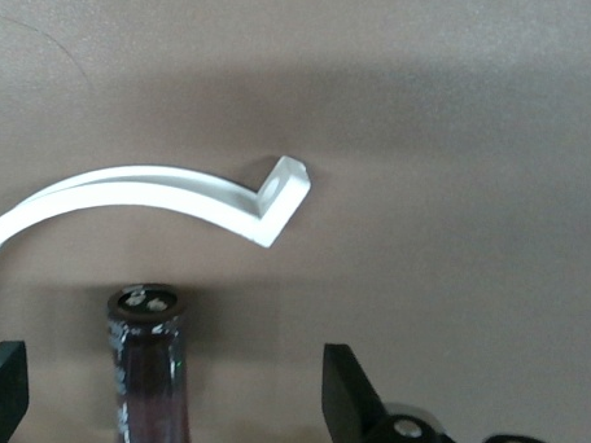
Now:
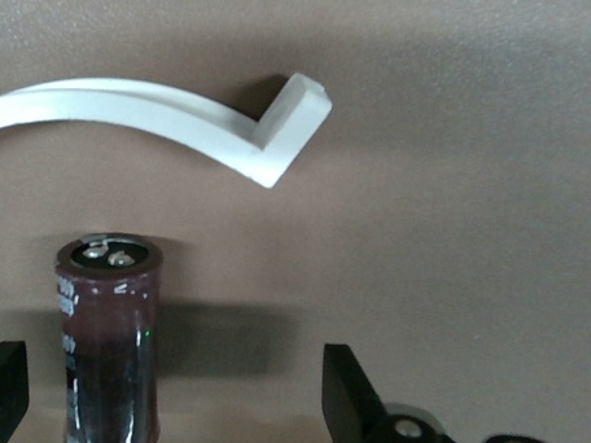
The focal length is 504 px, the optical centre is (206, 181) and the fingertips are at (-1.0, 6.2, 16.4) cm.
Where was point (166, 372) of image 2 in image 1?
[195, 394]
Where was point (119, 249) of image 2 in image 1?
[154, 296]
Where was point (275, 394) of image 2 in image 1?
[285, 411]
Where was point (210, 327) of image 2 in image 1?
[229, 356]
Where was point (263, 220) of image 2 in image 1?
[266, 268]
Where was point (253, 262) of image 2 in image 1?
[260, 302]
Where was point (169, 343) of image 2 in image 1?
[196, 371]
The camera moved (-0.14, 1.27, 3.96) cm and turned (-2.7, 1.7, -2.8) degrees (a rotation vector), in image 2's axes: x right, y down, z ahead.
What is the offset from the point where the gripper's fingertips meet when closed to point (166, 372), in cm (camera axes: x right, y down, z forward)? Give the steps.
Match in image 1: (195, 394)
Lens distortion: small
With the camera's turn undone = (195, 394) rotated by (2.7, -1.7, 2.8) degrees = (171, 366)
Shift in y = 366 - 372 = -6 px, too small to triangulate
Depth by eye ≈ 16.5 cm
Right of the camera = (x - centre x) * depth / focal length = (166 - 206) * 16.5 / 504 = -1.3 cm
Down from the camera = (y - centre y) * depth / focal length = (372 - 181) * 16.5 / 504 = 6.3 cm
From the fingertips = (right, down, depth) - fingertips = (-1.3, 6.3, 16.5) - (-1.0, 6.2, 16.4) = (-0.3, 0.1, 0.1) cm
Is that point where the fingertips would close? yes
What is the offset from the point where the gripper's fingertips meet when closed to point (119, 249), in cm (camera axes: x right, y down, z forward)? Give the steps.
Match in image 1: (154, 296)
Lens distortion: small
With the camera's turn undone = (154, 296) rotated by (2.7, -1.7, 2.8) degrees = (134, 269)
Shift in y = 269 - 249 = 20 px
Pixels from centre = 269 - 181 = 88 px
Depth = (focal length * move down - pixels from centre * move ahead) / shift = (504 * 1.27 - 88 * 3.96) / 20 = (640.08 - 348.48) / 20 = 291.6 / 20 = 14.6 cm
Right of the camera = (x - centre x) * depth / focal length = (119 - 206) * 14.6 / 504 = -2.5 cm
Down from the camera = (y - centre y) * depth / focal length = (249 - 181) * 14.6 / 504 = 2.0 cm
From the fingertips = (right, down, depth) - fingertips = (-2.5, 2.0, 14.6) - (-1.0, 6.2, 16.4) = (-1.5, -4.2, -1.8) cm
Is that point where the fingertips would close? no
